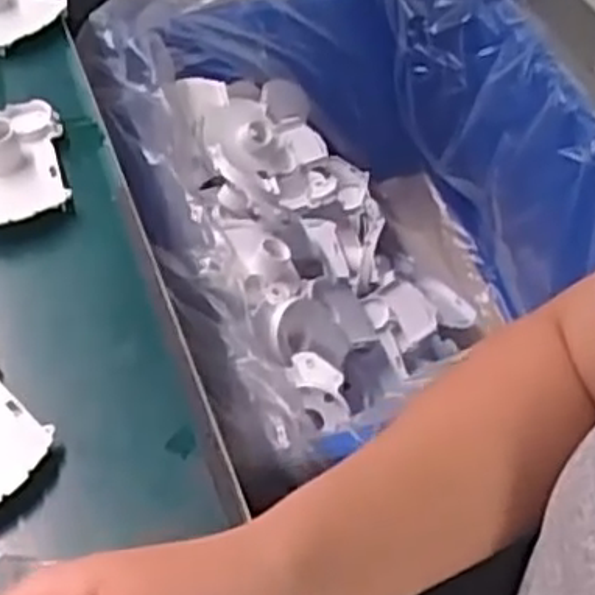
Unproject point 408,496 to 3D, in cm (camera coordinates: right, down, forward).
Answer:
(4.0, 7.1, 33.8)

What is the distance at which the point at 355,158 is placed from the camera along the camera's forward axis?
1.05 m

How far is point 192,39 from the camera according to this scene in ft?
2.99

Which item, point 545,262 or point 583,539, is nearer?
point 583,539

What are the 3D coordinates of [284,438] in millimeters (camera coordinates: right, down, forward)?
(-8, 90, 605)

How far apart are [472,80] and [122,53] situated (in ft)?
1.09

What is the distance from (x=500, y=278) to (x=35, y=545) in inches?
26.83

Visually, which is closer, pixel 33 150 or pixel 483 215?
pixel 33 150

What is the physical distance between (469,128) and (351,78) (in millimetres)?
152

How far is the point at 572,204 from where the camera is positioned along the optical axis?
82.3 cm

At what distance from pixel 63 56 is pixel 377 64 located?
43.6cm

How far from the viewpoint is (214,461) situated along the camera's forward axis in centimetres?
44.1

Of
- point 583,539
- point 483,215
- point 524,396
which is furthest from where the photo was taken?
point 483,215

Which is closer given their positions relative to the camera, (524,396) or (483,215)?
(524,396)

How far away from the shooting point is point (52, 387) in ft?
1.55

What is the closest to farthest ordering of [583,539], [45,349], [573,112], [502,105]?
1. [583,539]
2. [45,349]
3. [573,112]
4. [502,105]

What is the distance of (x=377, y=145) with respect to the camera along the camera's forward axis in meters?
1.04

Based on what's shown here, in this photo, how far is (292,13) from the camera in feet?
3.01

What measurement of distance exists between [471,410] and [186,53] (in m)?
0.64

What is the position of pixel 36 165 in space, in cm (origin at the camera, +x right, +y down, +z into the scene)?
(-15.6, -7.9, 55.5)

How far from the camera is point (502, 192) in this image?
91.7 centimetres

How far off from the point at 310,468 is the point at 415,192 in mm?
561

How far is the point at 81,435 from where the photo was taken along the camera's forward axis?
0.46 meters
